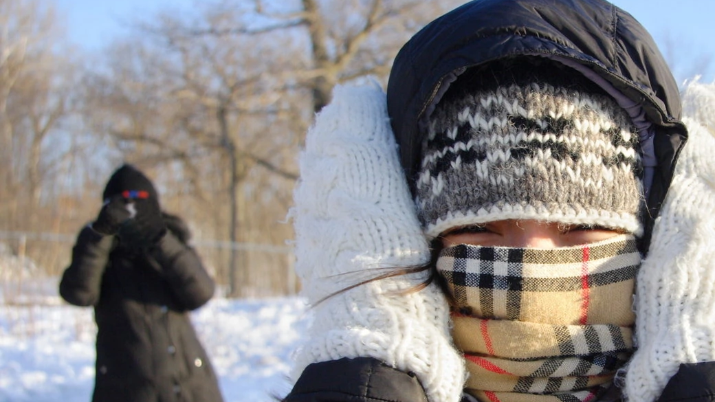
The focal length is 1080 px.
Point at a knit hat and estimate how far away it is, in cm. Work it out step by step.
Position in the image: (527, 152)
Edges: (423, 151), (637, 157)
Apparent size = sqrt((637 - 423)**2 + (157 - 151)**2) = 214 px
True size ~ 16.5 cm
Distance = focal length * true size / apparent size = 1080 * 16.5 / 214 = 83.3 cm
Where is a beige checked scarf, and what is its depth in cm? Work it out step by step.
Position in the image: (541, 326)
Edges: (479, 400), (625, 234)
Apparent size = sqrt((625 - 479)**2 + (400 - 234)**2) = 221 px
True size ~ 17.1 cm
Distance = focal length * true size / apparent size = 1080 * 17.1 / 221 = 83.6 cm
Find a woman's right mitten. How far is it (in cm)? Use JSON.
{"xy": [368, 247], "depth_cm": 84.0}
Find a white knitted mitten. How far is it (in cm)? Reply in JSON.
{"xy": [703, 259], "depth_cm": 80.6}
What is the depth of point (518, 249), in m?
0.83
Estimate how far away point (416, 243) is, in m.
0.85
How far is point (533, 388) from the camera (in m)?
0.83
